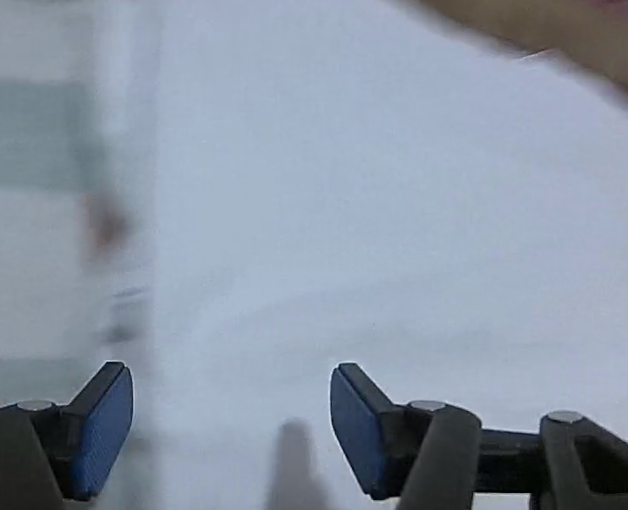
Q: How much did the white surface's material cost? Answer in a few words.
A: Can't tell from the photo.
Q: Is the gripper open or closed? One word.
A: Open
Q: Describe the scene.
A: A gripper with two dark jaws and blue inner pads is seen over a plain, whitish surface. A blurry strip with pale and grey-green patches runs down the left side, with a small brownish spot on it. A blurred tan shape crosses the top right corner.
Q: Find the distance between the spot at [431, 232] and the camera. Use m.
A: That's 0.277 m.
